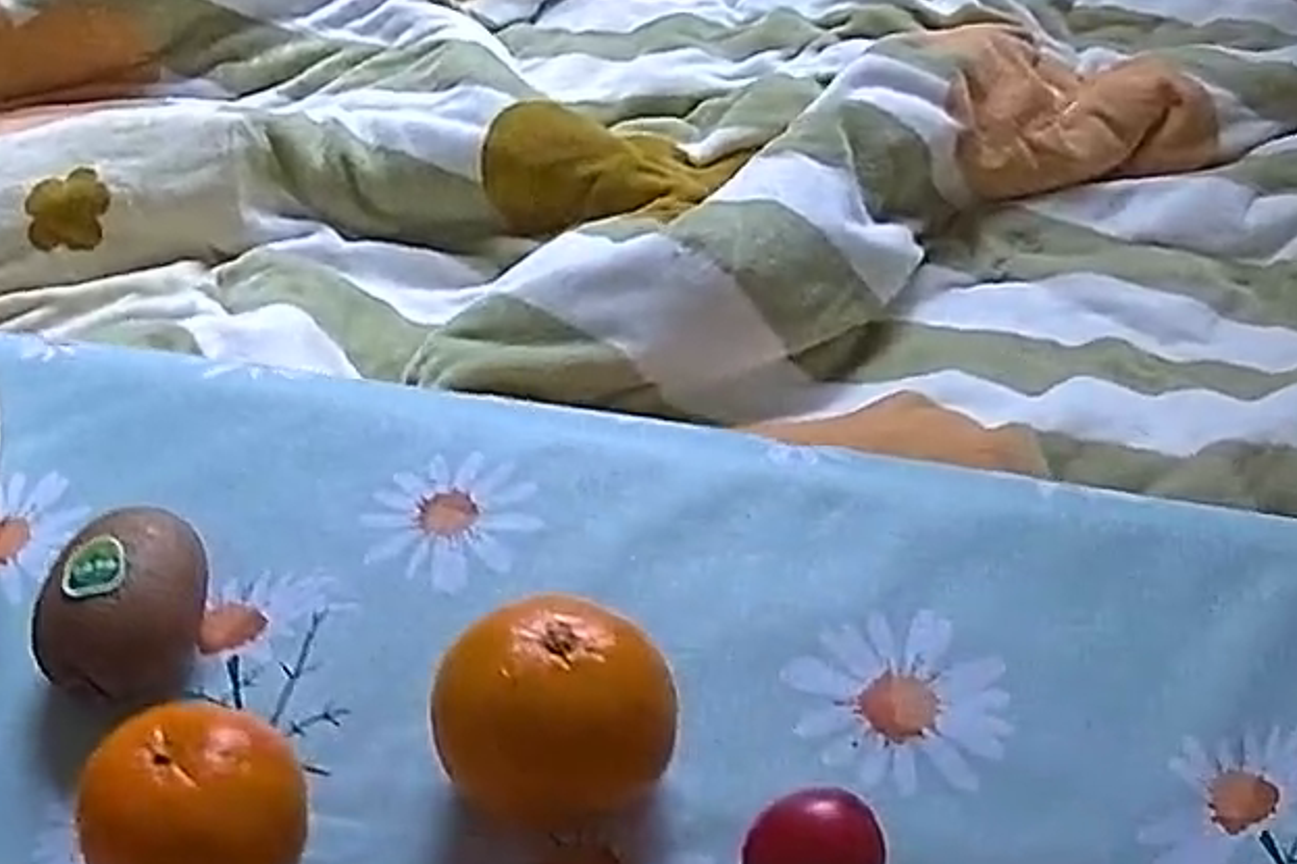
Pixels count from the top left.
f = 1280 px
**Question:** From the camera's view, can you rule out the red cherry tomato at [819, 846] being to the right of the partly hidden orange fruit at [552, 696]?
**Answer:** no

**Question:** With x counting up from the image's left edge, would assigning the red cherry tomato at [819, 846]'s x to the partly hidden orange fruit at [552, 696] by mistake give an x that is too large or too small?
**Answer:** too large

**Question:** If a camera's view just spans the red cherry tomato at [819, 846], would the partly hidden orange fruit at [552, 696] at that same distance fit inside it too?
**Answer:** no

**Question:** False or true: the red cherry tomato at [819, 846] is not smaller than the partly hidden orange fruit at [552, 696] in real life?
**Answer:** false

